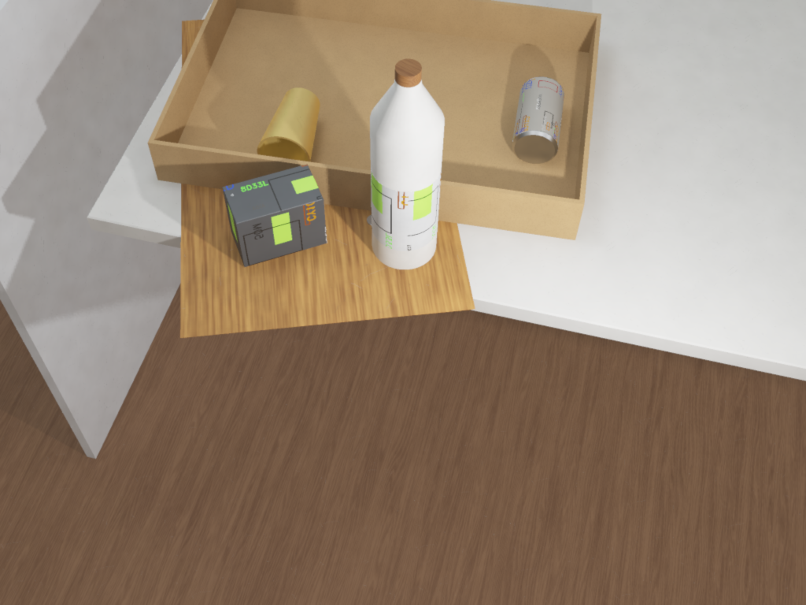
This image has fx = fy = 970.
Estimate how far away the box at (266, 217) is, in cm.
124.3
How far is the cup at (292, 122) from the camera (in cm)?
135.8
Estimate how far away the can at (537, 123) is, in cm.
146.1
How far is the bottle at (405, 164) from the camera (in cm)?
117.8
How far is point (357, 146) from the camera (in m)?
1.436
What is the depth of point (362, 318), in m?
1.259
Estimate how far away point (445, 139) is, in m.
1.447
